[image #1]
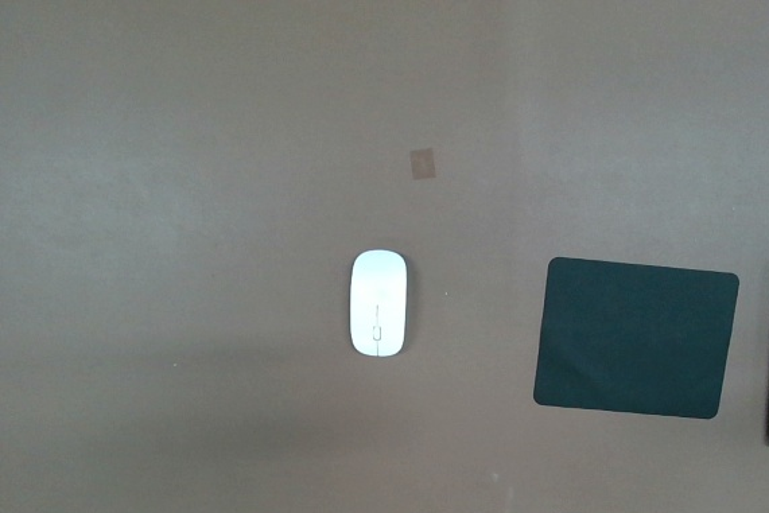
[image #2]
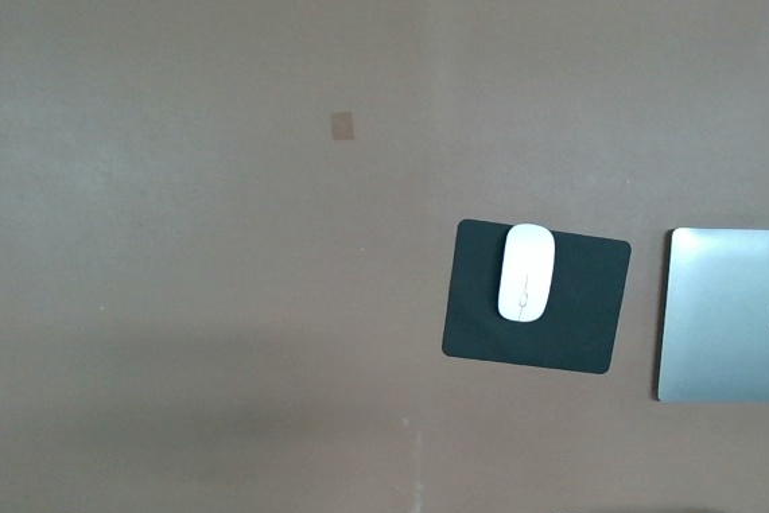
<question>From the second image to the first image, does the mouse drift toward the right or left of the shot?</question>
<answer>Left</answer>
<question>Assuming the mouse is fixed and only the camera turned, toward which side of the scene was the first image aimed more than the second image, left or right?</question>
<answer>Right</answer>
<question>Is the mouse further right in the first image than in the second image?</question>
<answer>No</answer>
